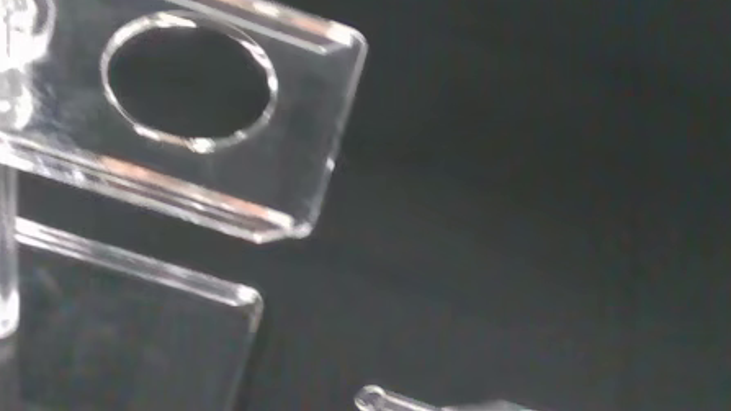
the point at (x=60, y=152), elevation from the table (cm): 18.1
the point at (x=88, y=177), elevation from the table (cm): 18.0
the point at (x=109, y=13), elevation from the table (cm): 18.5
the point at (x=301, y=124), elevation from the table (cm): 18.6
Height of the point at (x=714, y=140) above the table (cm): 0.0
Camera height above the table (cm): 39.2
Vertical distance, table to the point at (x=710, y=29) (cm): 0.0
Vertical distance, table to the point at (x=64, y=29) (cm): 18.4
